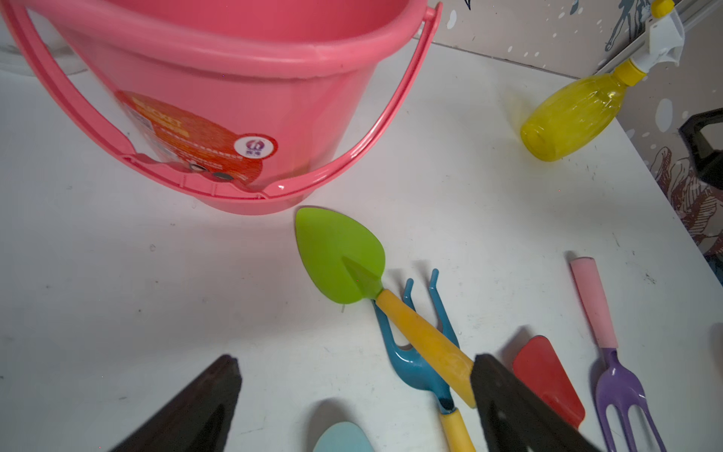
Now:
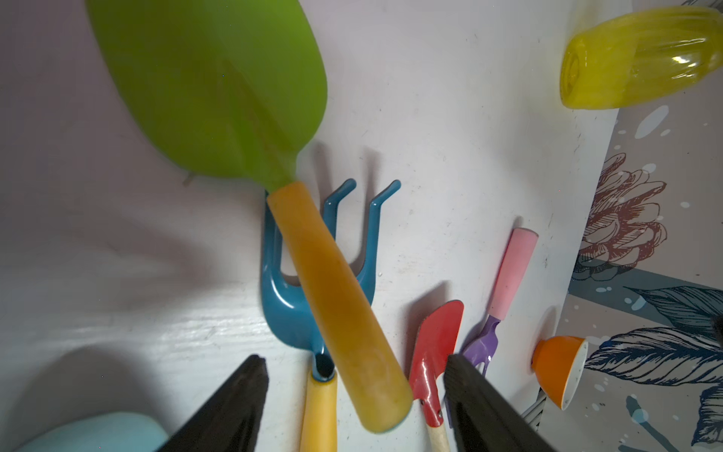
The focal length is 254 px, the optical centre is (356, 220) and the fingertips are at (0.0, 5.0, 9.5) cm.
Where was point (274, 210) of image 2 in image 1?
[380, 305]
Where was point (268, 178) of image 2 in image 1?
[372, 294]
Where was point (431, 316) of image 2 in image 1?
[520, 355]
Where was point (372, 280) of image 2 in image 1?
[454, 337]
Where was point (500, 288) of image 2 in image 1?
[592, 318]
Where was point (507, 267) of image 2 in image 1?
[586, 297]
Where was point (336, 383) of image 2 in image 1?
[458, 412]
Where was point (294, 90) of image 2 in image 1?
[370, 253]
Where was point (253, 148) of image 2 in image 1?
[363, 283]
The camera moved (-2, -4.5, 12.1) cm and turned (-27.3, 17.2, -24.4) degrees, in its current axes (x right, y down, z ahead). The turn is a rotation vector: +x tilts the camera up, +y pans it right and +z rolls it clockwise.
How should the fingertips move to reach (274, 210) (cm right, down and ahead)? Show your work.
Match in image 1: (380, 305)
Lens distortion: small, but non-square pixels can throw off triangulation
Estimated depth: about 10.5 cm
Right of the camera = (x - centre x) * depth / focal length = (274 - 356) * 10.5 / 254 = -3.4 cm
Down from the camera = (y - centre y) * depth / focal length = (210 - 220) * 10.5 / 254 = -0.4 cm
Offset = (right, down, depth) - fingertips = (-3.4, -0.4, 10.5) - (0.0, 5.0, 9.5) = (-3.4, -5.4, 1.0) cm
Between the fingers? no
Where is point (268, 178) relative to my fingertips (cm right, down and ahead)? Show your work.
Match in image 1: (372, 294)
Lens distortion: small, but non-square pixels can throw off triangulation
Estimated depth: about 10.7 cm
Right of the camera = (x - centre x) * depth / focal length = (268 - 356) * 10.7 / 254 = -3.7 cm
Down from the camera = (y - centre y) * depth / focal length = (178 - 220) * 10.7 / 254 = -1.8 cm
Offset = (right, down, depth) - fingertips = (-3.7, -1.8, 10.7) - (0.0, 5.0, 9.5) = (-3.7, -6.8, 1.2) cm
Between the fingers? no
